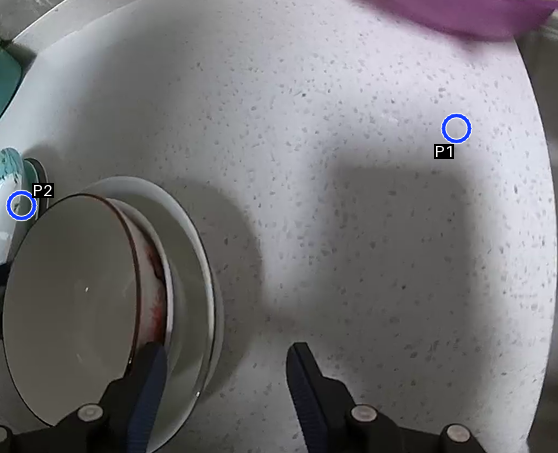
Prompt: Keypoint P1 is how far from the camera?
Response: about 6.9 inches

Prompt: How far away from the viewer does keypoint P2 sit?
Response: about 9.1 inches

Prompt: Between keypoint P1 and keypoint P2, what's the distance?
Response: about 13.5 inches

